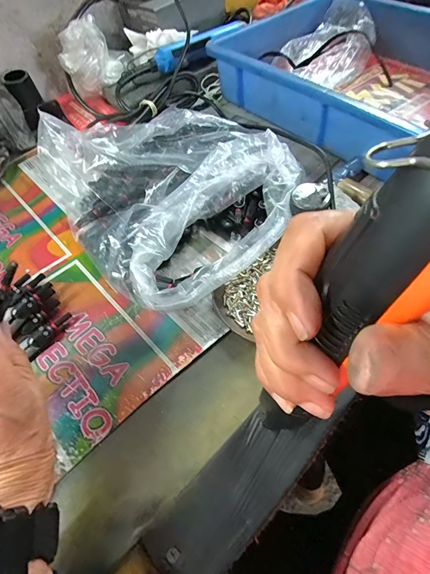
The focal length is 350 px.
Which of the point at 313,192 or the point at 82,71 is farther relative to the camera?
the point at 82,71

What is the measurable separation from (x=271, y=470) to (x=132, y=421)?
111 millimetres

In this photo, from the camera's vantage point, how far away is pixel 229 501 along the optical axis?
229 millimetres

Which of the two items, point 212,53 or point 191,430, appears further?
point 212,53

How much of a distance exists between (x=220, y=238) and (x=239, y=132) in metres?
0.154

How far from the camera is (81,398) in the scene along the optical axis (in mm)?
287

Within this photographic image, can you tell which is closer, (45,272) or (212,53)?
(45,272)

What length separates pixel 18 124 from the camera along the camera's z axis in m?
0.499

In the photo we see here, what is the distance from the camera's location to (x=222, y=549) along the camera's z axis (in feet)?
0.705

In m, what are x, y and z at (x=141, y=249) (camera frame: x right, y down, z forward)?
(-0.068, -0.035, 0.317)

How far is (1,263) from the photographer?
38.4cm

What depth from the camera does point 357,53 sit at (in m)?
0.548

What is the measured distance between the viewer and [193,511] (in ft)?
0.743

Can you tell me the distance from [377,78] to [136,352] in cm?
55.4

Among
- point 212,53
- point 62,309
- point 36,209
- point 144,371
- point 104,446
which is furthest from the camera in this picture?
point 212,53

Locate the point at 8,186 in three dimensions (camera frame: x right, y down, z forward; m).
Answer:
(-0.279, -0.136, 0.467)

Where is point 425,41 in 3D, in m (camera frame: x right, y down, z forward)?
(0.332, -0.387, 0.543)

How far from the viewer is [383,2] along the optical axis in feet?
1.749

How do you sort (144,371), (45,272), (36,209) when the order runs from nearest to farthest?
(144,371) < (45,272) < (36,209)

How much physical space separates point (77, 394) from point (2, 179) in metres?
0.348

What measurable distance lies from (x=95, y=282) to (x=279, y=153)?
0.780ft

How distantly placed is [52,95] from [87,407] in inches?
20.92

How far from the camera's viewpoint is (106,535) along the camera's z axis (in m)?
0.228
